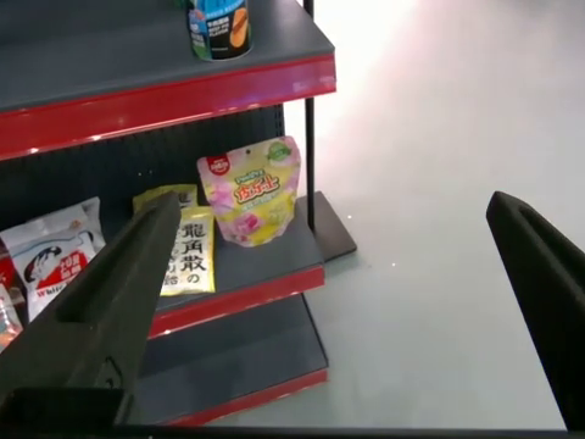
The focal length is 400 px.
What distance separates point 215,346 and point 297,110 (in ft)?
4.066

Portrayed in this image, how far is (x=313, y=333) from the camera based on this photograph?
1.130m

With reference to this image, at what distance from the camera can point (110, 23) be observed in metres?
0.495

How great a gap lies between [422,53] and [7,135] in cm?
233.2

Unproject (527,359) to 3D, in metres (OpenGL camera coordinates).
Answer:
(0.725, -0.431, -1.221)

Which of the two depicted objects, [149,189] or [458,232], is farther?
[458,232]

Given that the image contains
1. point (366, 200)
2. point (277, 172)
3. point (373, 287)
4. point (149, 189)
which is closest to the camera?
point (277, 172)

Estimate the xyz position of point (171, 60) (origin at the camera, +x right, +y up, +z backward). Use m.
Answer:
(-0.126, 0.166, -0.421)

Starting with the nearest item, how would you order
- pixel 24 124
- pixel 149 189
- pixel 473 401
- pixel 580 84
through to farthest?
pixel 24 124 < pixel 149 189 < pixel 473 401 < pixel 580 84

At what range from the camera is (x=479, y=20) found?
2.525 meters

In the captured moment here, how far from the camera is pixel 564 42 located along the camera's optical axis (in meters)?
2.399

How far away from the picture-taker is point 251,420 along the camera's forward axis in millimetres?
1101

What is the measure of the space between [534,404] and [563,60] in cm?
204.9

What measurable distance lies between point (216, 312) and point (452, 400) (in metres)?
0.807

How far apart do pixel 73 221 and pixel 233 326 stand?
0.534 m

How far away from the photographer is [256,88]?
42.8 cm

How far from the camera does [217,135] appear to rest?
0.878 m

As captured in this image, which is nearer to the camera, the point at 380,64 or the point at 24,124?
the point at 24,124

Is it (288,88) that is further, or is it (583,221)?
(583,221)

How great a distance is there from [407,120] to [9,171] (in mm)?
1645

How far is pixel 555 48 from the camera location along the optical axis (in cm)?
235.3

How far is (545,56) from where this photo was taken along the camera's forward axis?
90.58 inches

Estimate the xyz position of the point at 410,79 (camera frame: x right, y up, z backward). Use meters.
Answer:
(0.631, 0.747, -2.134)
